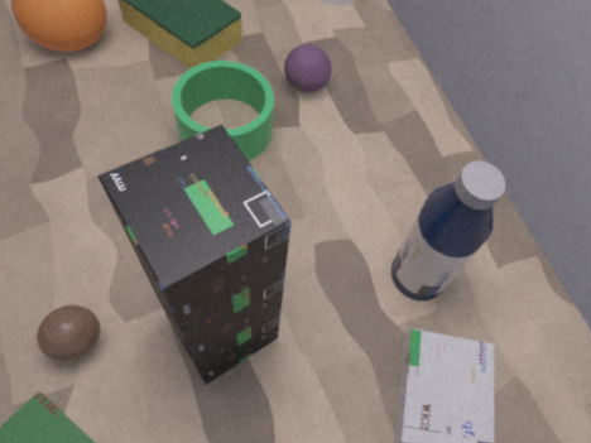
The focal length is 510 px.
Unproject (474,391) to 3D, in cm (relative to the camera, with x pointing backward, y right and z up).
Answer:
(-39.1, 13.9, -13.2)

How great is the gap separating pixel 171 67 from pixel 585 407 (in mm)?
514

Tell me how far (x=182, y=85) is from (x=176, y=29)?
0.266 ft

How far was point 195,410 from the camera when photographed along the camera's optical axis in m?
0.405

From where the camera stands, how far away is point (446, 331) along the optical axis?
0.440m

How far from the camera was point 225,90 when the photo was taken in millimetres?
530

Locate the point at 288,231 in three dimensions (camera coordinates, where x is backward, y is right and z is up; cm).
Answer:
(-25.6, -0.3, -0.5)

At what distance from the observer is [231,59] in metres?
0.569

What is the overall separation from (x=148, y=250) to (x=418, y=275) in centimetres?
24.0

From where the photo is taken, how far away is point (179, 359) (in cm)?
42.2

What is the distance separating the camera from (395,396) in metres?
0.414

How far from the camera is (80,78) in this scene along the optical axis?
54.2 cm

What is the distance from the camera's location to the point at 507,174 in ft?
3.493

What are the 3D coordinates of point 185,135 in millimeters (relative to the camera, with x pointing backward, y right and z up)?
(-486, -99, 79)

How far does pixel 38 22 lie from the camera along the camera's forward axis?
50.3 centimetres
